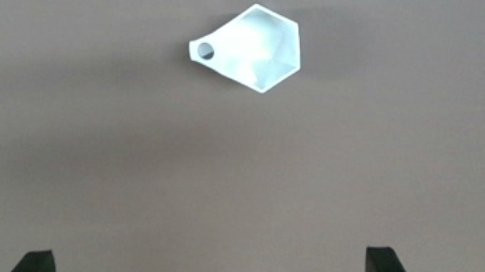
The sideways and vertical offset from the gripper's axis to the cup at pixel (250, 47) is two centimetres right and three centimetres up.
The fingertips would draw even with the cup at pixel (250, 47) after a forward move of forty-five centimetres.
